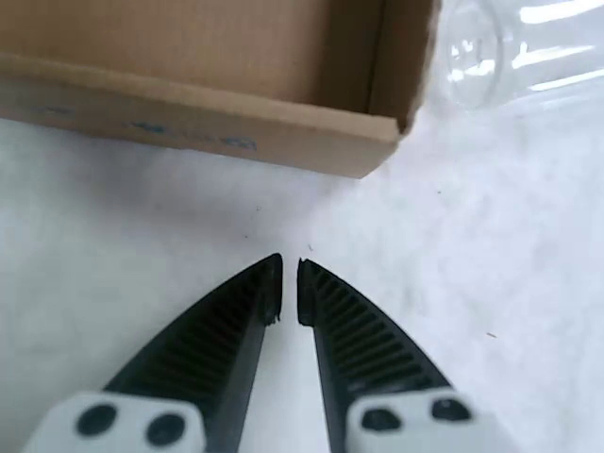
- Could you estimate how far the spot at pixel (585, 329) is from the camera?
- 16.7 cm
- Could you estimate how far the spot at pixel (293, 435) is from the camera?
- 16.2 cm
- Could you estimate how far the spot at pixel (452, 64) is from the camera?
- 16.3 cm
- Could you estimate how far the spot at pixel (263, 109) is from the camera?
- 9.9 cm
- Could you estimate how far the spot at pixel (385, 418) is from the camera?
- 7.6 cm
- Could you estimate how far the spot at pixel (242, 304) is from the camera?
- 11.7 cm
